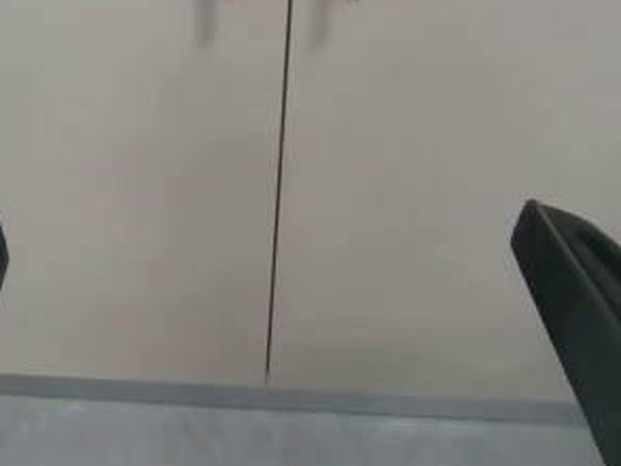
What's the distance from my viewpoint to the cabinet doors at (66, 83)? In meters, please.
roughly 0.490 m
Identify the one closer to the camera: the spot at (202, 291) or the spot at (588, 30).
the spot at (588, 30)
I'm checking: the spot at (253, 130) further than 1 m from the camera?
nope
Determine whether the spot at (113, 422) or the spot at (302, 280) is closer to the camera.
the spot at (302, 280)
